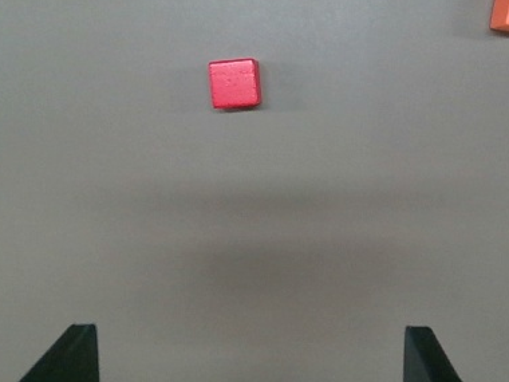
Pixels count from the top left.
depth reading for the red block at (x=235, y=78): 54.2cm
object width the red block at (x=235, y=78): 5.1cm
